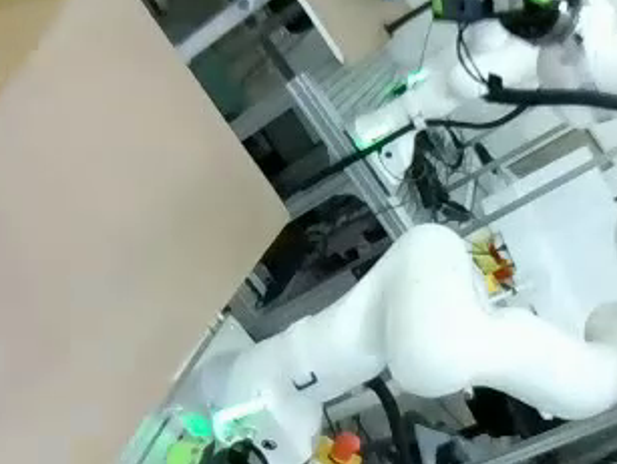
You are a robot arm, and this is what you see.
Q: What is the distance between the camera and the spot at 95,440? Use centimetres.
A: Roughly 63.9 cm.
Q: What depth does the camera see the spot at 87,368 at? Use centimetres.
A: Roughly 67.5 cm.
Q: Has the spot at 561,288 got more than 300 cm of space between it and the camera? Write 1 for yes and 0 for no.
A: 0
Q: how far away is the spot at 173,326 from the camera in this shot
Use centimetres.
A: Roughly 80.9 cm.
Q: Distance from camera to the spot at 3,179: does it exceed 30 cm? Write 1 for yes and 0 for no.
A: 1
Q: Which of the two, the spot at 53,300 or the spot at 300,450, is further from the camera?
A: The spot at 300,450.
